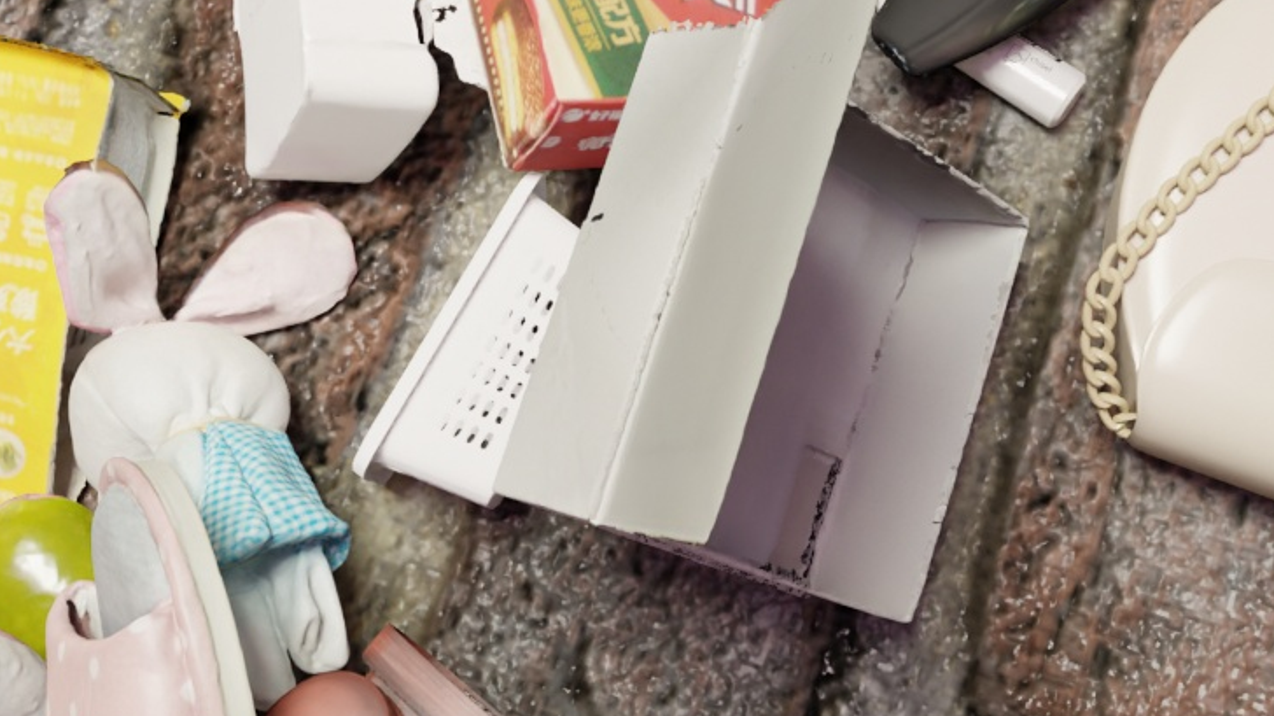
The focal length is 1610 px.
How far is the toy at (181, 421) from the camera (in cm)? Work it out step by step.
Edge pixels: (52, 188), (334, 671)
True span ≈ 21.0 cm
Span in the image = sqrt((334 - 52)^2 + (671 - 188)^2) = 559 px
Distance from the camera = focal length * true span / span in the image = 1610 * 21.0 / 559 = 60.5 cm
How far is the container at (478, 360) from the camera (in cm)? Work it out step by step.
Edge pixels: (527, 175), (432, 486)
True span ≈ 12.4 cm
Span in the image = sqrt((527 - 432)^2 + (486 - 175)^2) = 325 px
Distance from the camera = focal length * true span / span in the image = 1610 * 12.4 / 325 = 61.4 cm
